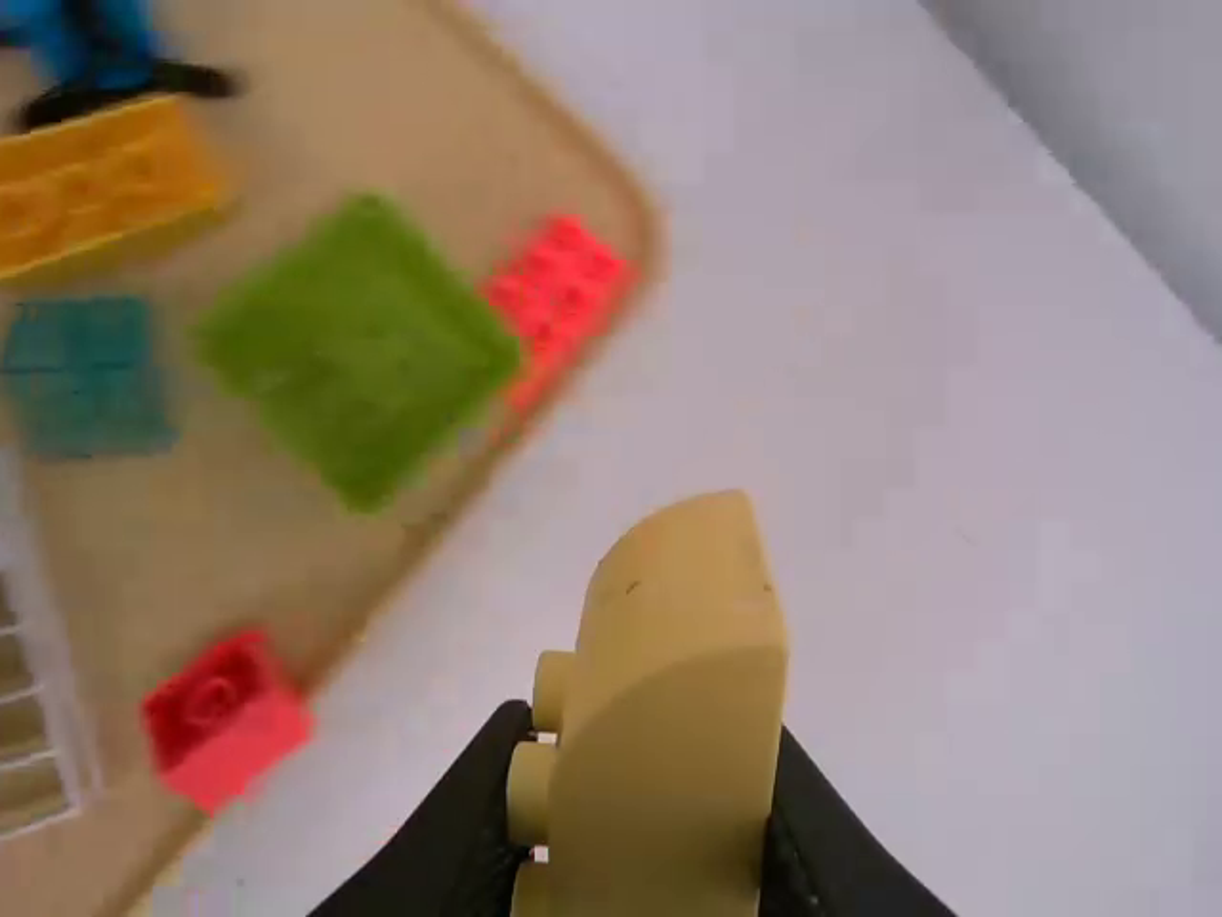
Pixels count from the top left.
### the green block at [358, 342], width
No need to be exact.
About 6 centimeters

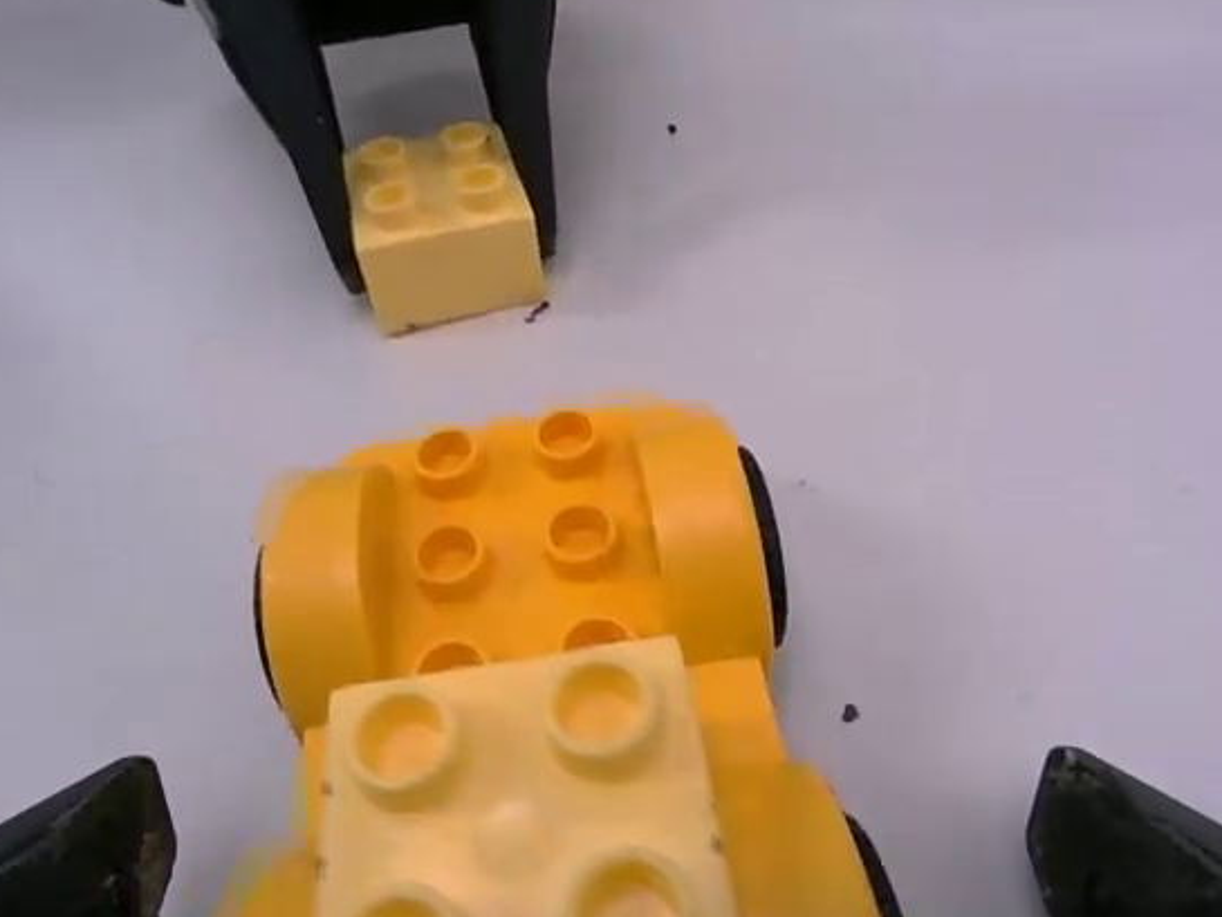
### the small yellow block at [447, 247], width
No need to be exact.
About 3 centimeters

